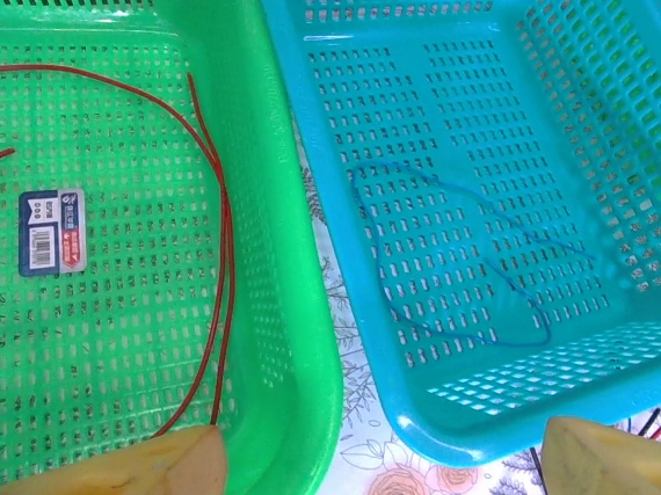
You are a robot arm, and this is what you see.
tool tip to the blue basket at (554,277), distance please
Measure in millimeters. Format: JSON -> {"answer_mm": 276}
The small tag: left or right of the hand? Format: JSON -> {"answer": "left"}
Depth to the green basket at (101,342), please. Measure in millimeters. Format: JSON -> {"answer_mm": 255}
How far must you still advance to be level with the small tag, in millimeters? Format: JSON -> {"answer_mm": 179}
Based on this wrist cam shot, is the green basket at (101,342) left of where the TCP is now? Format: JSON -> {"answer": true}
